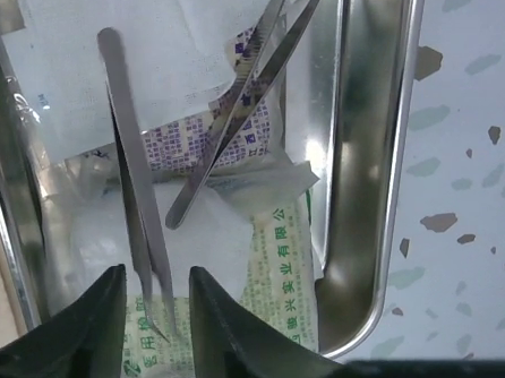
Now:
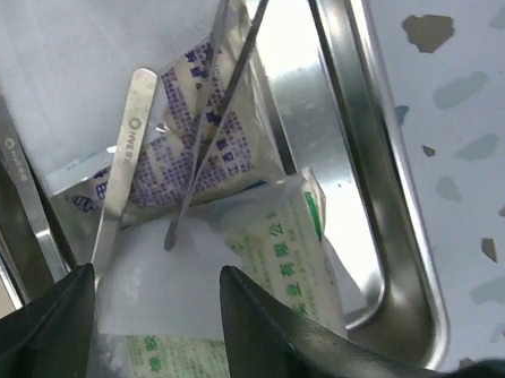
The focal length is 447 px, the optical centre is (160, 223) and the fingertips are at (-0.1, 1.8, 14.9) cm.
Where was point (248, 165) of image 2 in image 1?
[266, 150]
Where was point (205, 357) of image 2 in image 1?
[186, 316]
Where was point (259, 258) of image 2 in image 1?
[261, 238]
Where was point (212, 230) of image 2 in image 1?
[225, 203]
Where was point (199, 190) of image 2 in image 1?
[218, 165]
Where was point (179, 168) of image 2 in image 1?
[204, 140]
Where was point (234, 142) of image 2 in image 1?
[259, 125]
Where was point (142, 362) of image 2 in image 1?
[129, 321]
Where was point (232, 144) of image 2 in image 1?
[256, 127]
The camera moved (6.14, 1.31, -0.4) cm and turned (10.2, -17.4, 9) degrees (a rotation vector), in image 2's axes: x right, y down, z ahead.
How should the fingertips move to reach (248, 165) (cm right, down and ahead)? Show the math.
Same point in image 1: (266, 150)
Lens distortion: small
With the camera's turn undone = (266, 150) rotated by (-10.2, 17.4, -9) degrees = (414, 198)
Disparity in x = 414 - 248 = 166 px
Pixels from centre = 414 - 160 = 254 px
Depth = (focal length * move right - pixels from centre * move ahead) / disparity = (447 * 6.14 - 254 * (-0.4)) / 166 = (2744.58 - (-101.6)) / 166 = 2846.18 / 166 = 17.1 cm
Right of the camera = (x - centre x) * depth / focal length = (248 - 160) * 17.1 / 447 = 3.4 cm
Down from the camera = (y - centre y) * depth / focal length = (165 - 223) * 17.1 / 447 = -2.2 cm
Offset = (right, down, depth) - fingertips = (3.4, -2.2, 17.1) - (-0.1, 1.8, 14.9) = (3.5, -4.0, 2.2) cm
Would the fingertips close on that exact spot? no
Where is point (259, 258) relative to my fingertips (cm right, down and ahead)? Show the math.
Same point in image 1: (261, 238)
Lens distortion: small
With the camera's turn undone = (261, 238) rotated by (-10.2, 17.4, -9) degrees = (431, 296)
Disparity in x = 431 - 259 = 172 px
Pixels from centre = 431 - 160 = 271 px
Depth = (focal length * move right - pixels from centre * move ahead) / disparity = (447 * 6.14 - 271 * (-0.4)) / 172 = (2744.58 - (-108.4)) / 172 = 2852.98 / 172 = 16.6 cm
Right of the camera = (x - centre x) * depth / focal length = (259 - 160) * 16.6 / 447 = 3.7 cm
Down from the camera = (y - centre y) * depth / focal length = (258 - 223) * 16.6 / 447 = 1.3 cm
Offset = (right, down, depth) - fingertips = (3.7, 1.3, 16.6) - (-0.1, 1.8, 14.9) = (3.8, -0.5, 1.7) cm
Would the fingertips close on that exact spot? maybe
